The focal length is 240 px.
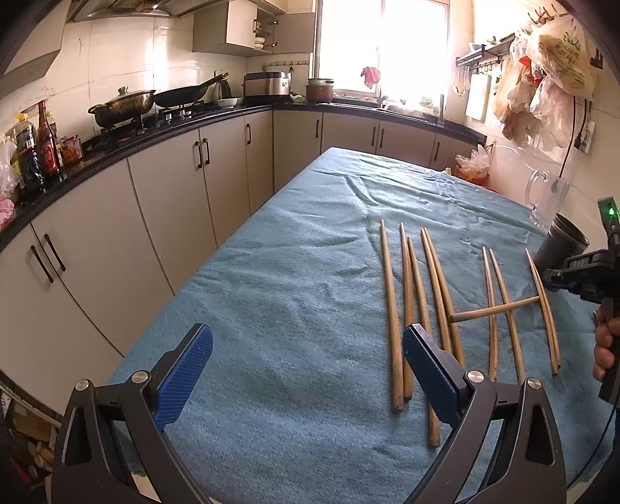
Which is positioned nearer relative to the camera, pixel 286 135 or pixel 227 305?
pixel 227 305

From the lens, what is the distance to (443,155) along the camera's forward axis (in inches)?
48.75

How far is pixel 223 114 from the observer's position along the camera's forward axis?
3.171 ft

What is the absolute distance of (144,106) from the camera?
2.219 ft

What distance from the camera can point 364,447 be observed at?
0.109 m

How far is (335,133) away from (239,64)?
122.5 centimetres

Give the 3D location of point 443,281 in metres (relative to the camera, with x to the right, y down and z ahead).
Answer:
(0.144, 0.024, 0.223)

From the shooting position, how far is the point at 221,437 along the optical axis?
109mm

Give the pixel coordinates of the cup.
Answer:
[562, 248]

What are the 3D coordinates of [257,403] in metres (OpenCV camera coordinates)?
(-0.033, 0.094, 0.132)

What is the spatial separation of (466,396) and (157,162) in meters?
0.974

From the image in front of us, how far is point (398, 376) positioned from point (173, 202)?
993mm

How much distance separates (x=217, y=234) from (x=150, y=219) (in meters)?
0.515

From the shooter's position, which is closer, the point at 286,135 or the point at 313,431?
the point at 313,431

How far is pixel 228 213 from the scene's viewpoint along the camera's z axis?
1.307m

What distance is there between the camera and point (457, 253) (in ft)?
0.896

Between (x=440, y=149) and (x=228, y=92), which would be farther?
(x=228, y=92)

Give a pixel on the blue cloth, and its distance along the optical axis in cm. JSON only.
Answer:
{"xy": [291, 295], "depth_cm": 20.5}

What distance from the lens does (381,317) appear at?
0.192 m
